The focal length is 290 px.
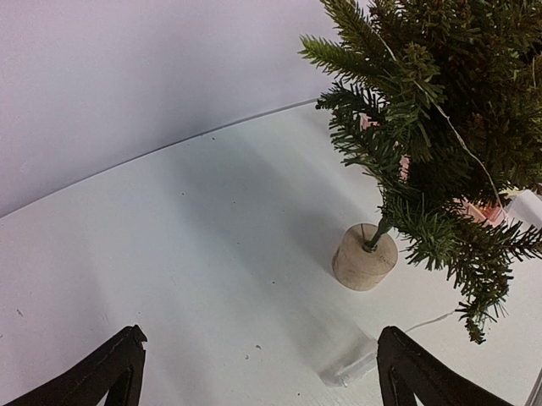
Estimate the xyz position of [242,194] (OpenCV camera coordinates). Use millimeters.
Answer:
(-31, -6, 435)

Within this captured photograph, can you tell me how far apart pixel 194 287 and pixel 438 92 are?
315 millimetres

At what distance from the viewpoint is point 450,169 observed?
0.508 ft

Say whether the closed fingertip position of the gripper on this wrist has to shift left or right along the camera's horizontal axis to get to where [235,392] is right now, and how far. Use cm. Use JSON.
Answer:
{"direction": "left", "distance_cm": 2.8}

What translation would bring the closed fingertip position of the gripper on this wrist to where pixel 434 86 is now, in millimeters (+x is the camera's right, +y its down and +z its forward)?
(79, -104, 17)

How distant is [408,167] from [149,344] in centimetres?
30.7

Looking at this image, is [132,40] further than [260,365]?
Yes

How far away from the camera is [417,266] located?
14.53 inches

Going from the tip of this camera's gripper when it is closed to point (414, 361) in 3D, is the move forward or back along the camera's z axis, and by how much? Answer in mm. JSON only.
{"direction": "back", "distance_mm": 26}

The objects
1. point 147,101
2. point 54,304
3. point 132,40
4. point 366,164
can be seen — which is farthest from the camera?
point 147,101

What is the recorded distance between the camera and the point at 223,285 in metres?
0.336

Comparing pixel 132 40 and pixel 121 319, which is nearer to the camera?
pixel 121 319

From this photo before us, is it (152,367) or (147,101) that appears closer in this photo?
(152,367)

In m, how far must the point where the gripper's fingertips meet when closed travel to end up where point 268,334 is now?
0.230

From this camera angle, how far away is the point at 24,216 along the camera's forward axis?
0.366m

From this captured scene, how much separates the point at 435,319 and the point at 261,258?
25.3 centimetres

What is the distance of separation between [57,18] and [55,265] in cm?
33.5

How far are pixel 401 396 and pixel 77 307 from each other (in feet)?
1.178

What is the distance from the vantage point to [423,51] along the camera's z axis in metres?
0.100

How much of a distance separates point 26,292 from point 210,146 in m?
0.384

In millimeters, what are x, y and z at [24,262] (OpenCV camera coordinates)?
(-347, 94, 315)

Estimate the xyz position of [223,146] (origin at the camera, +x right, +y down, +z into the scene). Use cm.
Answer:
(-7.1, -9.2, 50.5)

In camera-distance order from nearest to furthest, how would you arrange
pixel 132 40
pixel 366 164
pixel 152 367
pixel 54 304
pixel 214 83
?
pixel 366 164 → pixel 152 367 → pixel 54 304 → pixel 132 40 → pixel 214 83

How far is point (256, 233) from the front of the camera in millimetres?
390

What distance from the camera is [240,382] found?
0.856ft

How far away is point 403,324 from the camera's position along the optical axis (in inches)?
12.24

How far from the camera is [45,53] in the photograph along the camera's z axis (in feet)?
0.914
